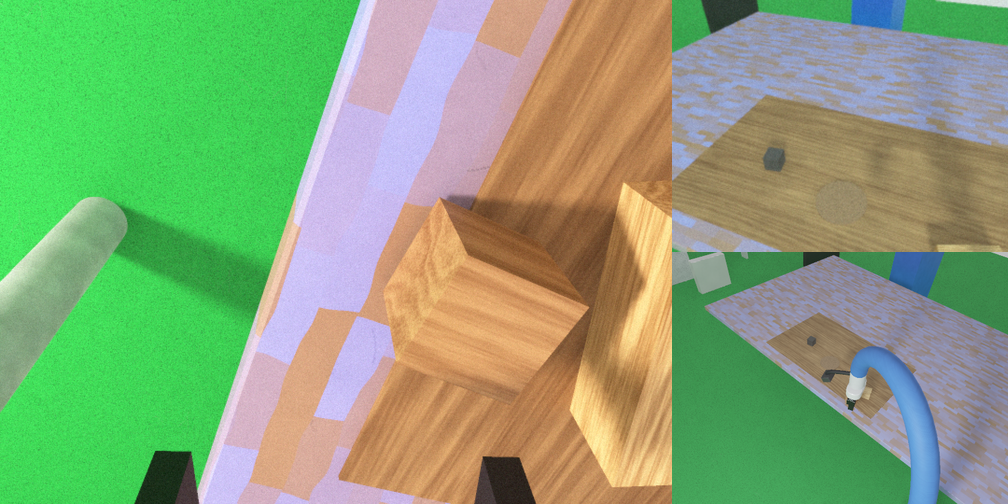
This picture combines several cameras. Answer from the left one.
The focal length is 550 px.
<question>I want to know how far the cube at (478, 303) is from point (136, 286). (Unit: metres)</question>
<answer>Estimated: 0.932 metres.</answer>
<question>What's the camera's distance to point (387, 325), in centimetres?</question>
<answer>About 19.3 centimetres.</answer>
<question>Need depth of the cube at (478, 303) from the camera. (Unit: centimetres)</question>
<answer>Close to 14.2 centimetres.</answer>
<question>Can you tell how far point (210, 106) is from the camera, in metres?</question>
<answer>Depth: 0.838 metres.</answer>
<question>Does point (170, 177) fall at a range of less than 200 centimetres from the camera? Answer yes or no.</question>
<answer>yes</answer>
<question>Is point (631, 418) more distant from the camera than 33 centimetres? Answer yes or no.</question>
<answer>no</answer>
